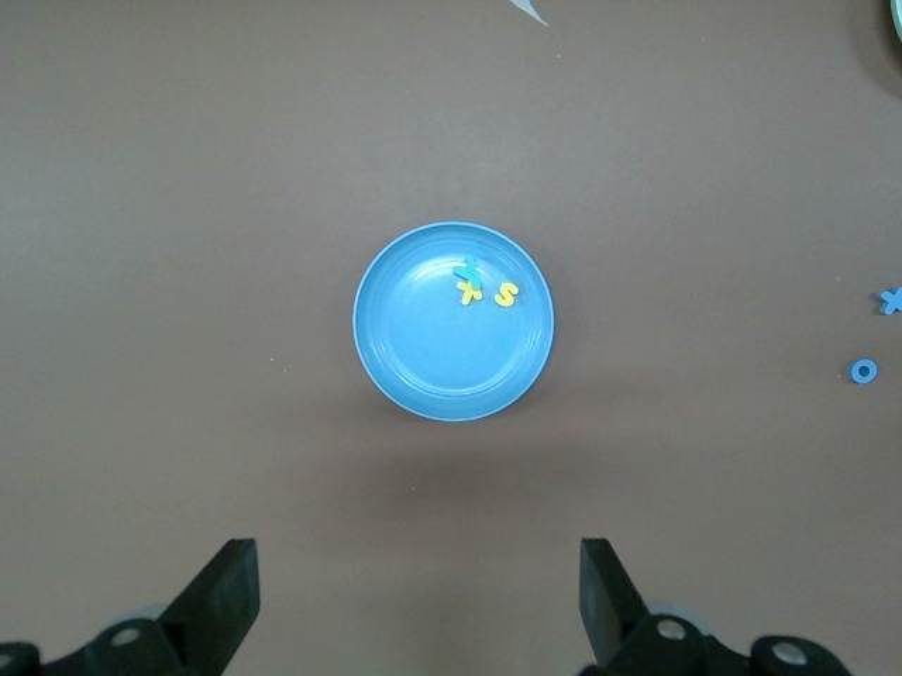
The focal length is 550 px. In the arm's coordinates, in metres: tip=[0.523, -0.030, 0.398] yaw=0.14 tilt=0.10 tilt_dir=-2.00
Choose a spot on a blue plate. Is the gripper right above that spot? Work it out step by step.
Blue plate: at (448, 352)
Going straight down, the gripper lands at: (465, 338)
Error right in the image ≈ -0.018 m
Error up in the image ≈ -0.014 m
Image right, in the arm's axes = (cos(yaw), sin(yaw)) = (cos(0.14), sin(0.14)) = (0.990, 0.140)
Image up, in the arm's axes = (-sin(yaw), cos(yaw)) = (-0.140, 0.990)
Move = error right * image right + error up * image up = -0.018 * (0.990, 0.140) + (-0.014) * (-0.140, 0.990) = (-0.016, -0.016) m
Goal = tip + move = (0.523, -0.030) + (-0.016, -0.016) = (0.507, -0.046) m
Length of the move = sqrt((-0.016)^2 + (-0.016)^2) = 0.023 m
Lined up (within 0.02 m)? 0.023 >= 0.02, so no
